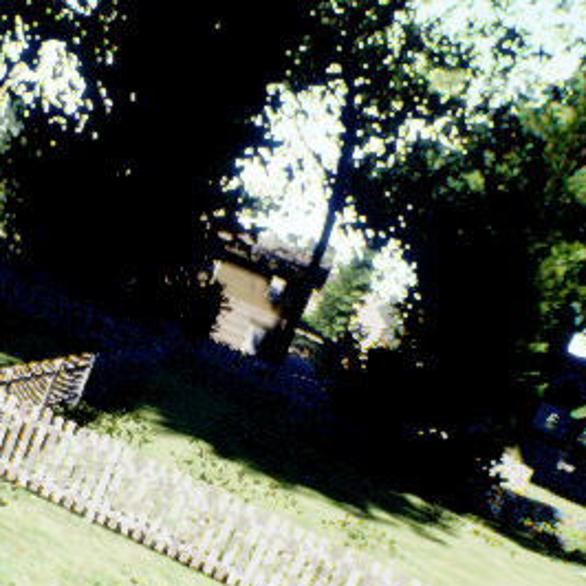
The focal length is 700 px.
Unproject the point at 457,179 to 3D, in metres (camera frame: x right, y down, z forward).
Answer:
(9.14, -6.11, 46.67)

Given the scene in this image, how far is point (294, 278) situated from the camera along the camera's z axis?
53915 mm

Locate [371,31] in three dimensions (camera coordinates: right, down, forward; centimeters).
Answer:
(339, -1260, 4057)

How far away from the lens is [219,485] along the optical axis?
14867mm

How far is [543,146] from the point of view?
91.4 ft

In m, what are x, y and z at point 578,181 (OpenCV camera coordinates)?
(9.35, -3.37, 27.75)

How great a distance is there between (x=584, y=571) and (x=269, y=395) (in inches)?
719

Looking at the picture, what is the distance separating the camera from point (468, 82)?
40159 millimetres

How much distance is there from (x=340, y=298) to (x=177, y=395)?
175 feet

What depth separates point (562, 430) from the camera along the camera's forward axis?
58307mm

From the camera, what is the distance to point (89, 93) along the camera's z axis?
2736 cm

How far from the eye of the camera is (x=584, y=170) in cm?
2659

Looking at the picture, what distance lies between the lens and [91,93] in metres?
27.5

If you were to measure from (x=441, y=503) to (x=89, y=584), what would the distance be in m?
19.5

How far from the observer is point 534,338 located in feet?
88.1
